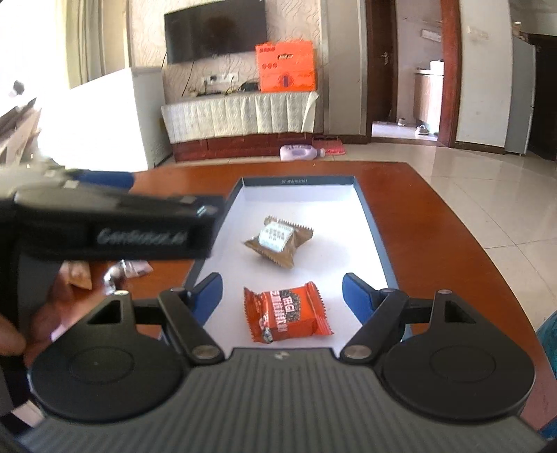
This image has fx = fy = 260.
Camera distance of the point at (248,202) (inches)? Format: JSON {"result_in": 14.8}
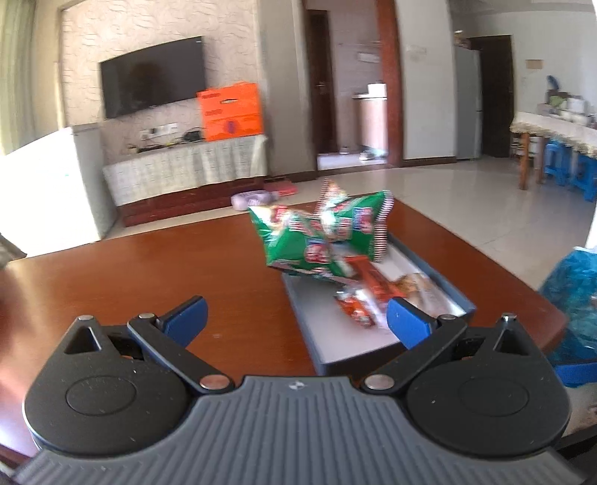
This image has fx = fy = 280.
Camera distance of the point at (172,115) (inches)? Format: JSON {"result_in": 80.6}
